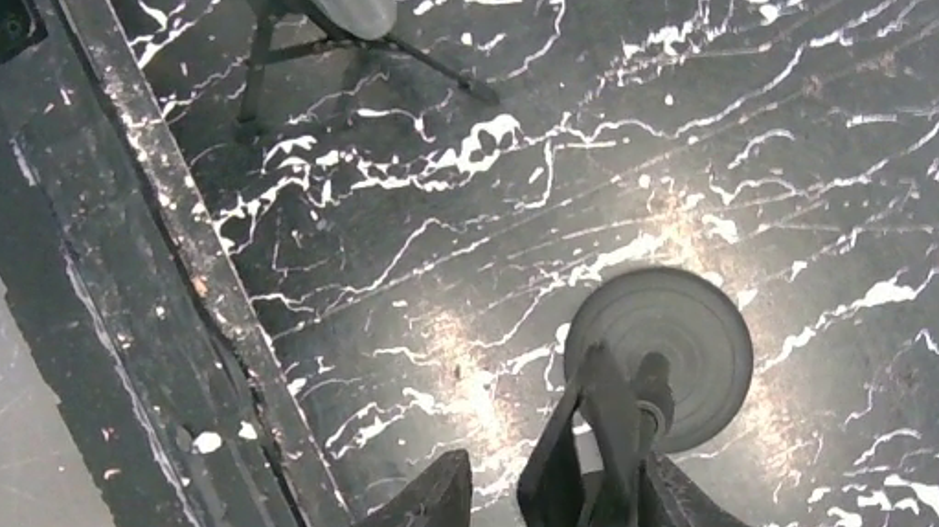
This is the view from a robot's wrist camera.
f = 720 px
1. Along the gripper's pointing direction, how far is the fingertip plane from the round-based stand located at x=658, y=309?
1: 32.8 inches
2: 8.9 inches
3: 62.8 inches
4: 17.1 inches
2
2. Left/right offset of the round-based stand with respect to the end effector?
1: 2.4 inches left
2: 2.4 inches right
2
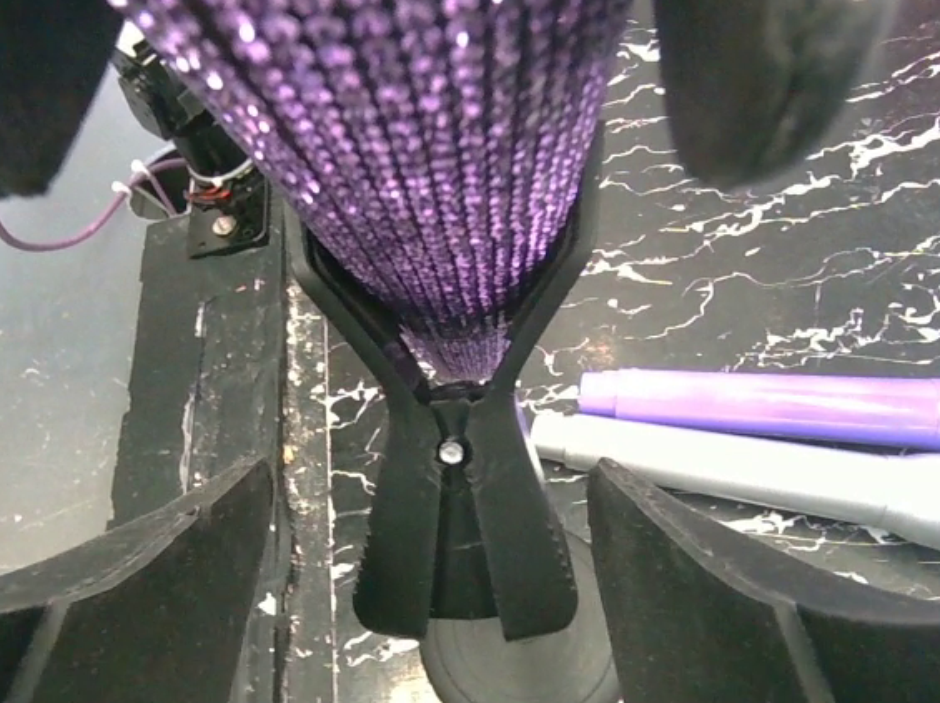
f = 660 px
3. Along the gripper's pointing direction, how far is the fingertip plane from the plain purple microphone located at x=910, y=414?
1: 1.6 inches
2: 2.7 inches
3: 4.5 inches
3
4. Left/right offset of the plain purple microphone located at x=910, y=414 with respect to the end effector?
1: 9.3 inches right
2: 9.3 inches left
1
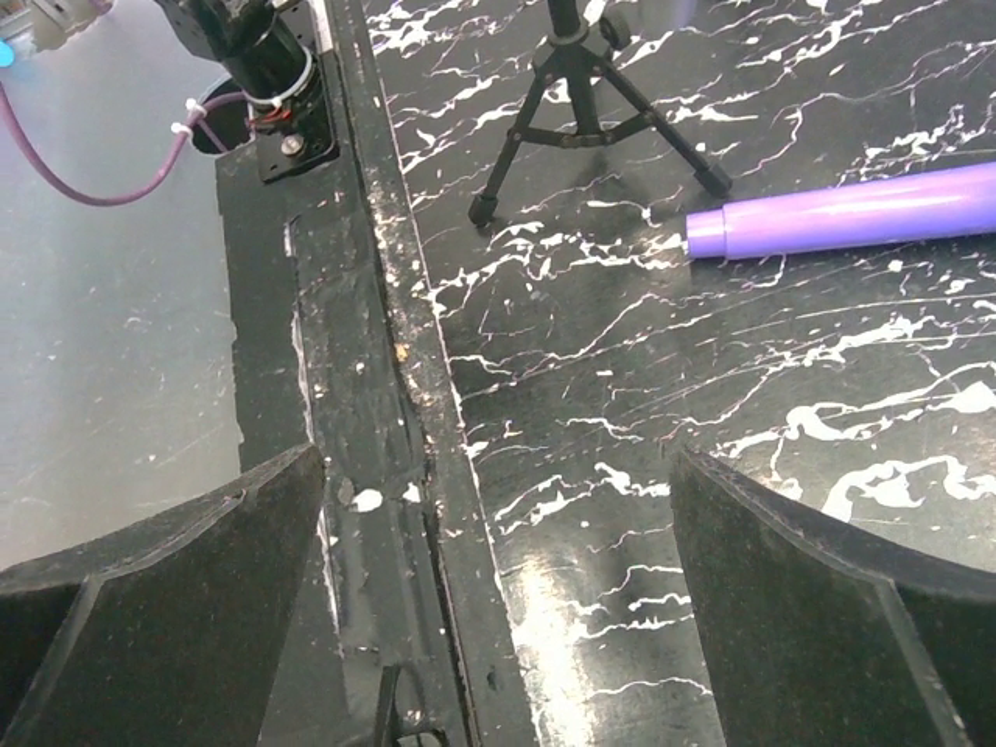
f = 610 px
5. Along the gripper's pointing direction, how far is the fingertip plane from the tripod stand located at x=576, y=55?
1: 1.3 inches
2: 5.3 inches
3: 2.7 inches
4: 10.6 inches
4
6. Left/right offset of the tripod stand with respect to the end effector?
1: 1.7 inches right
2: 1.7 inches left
1
